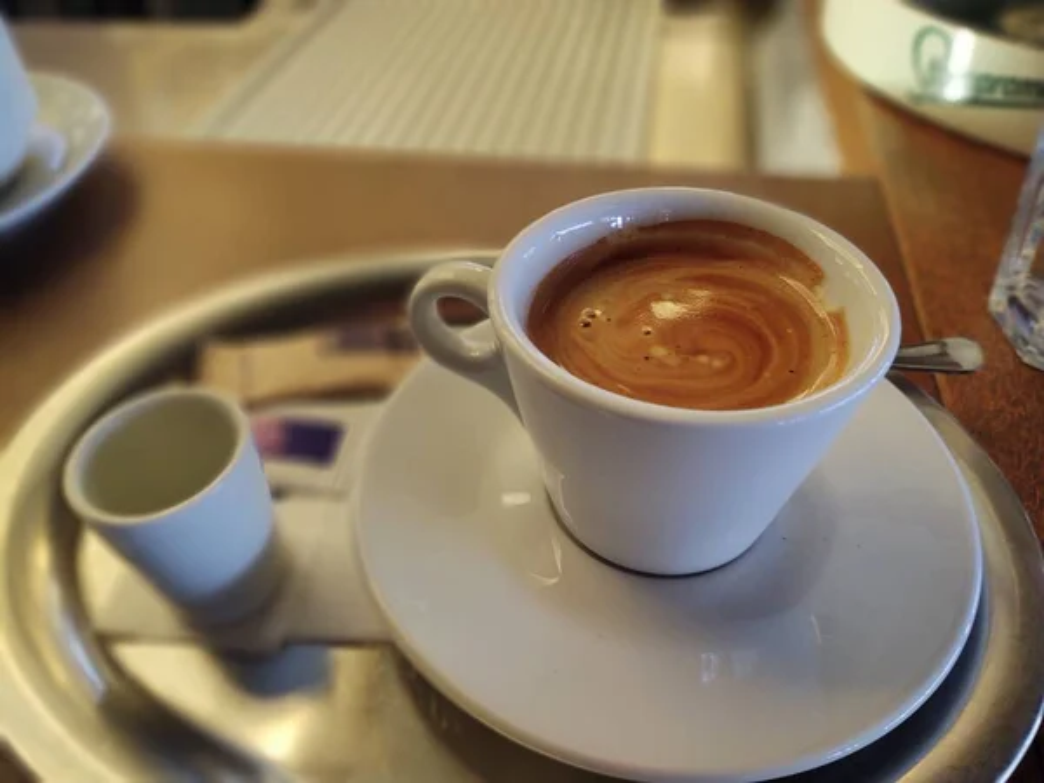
the white espresso cup at [655, 446] or the metal spoon farther away ... metal spoon
depth of the cup handle at [460, 341] (cm) ... 29.1
the white saucer at [667, 639] camera depth (cm) ... 27.4
